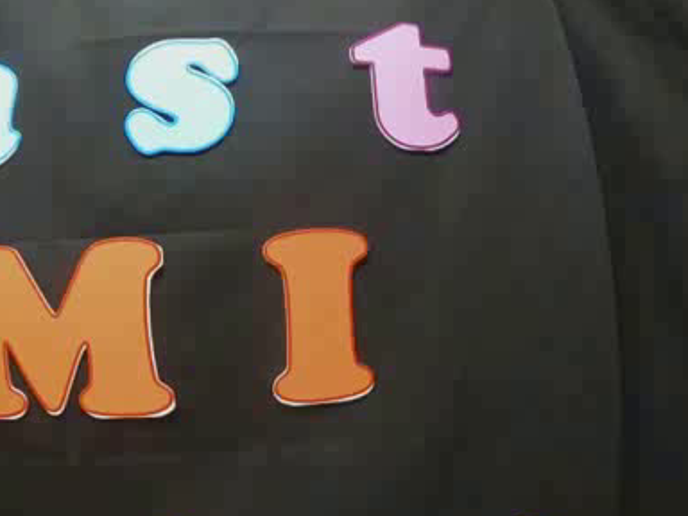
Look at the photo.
need distance the surface at column 49, row 267 to the surface at column 189, row 42
I need it in cm. Format: JSON

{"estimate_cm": 50.4}

The surface at column 189, row 42 is how far from the camera? I need it in cm. Format: JSON

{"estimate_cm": 95.5}

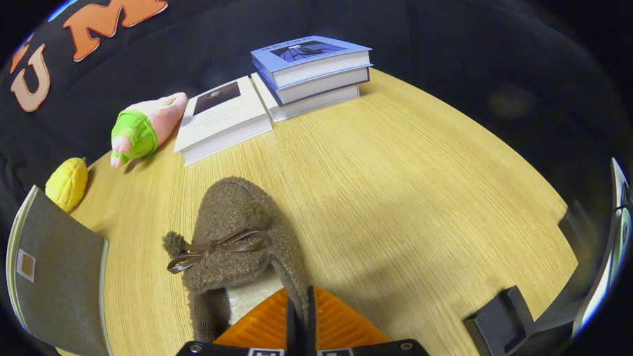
need distance the surface at column 467, row 155 to the surface at column 128, row 237
I need it in cm. Format: JSON

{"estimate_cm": 49.2}

The surface at column 198, row 120 is how far from the camera? I need it in cm. Format: JSON

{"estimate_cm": 37.2}

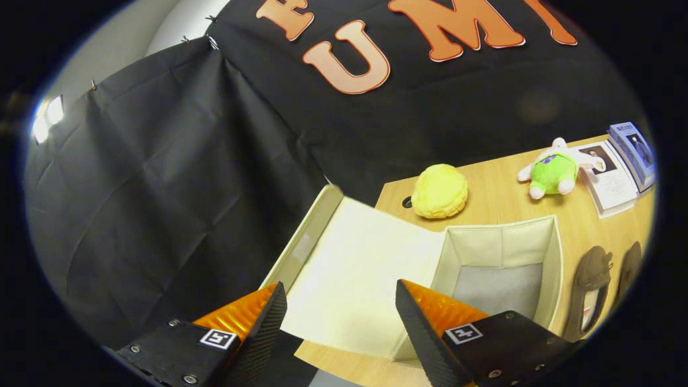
need distance the surface at column 235, row 178 to the surface at column 394, row 90
I need it in cm. Format: JSON

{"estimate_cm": 71.4}

The surface at column 235, row 178 is how far from the camera? I need it in cm. Format: JSON

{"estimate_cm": 79.5}

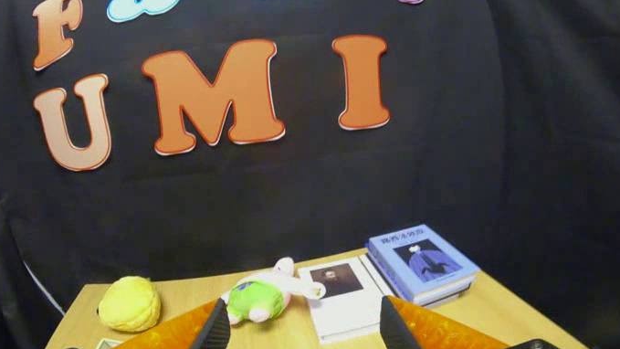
need distance the surface at column 289, row 210 to the surface at column 429, row 293
I need it in cm. Format: JSON

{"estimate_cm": 47.6}

The surface at column 289, row 210 is how far from the camera? I need it in cm. Format: JSON

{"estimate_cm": 85.3}

